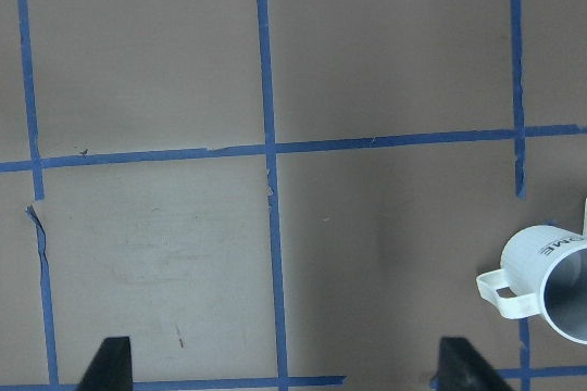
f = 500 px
Q: The cup at 545,256 closer than 0.2 meters to the fingertips? Reply YES or NO.
A: NO
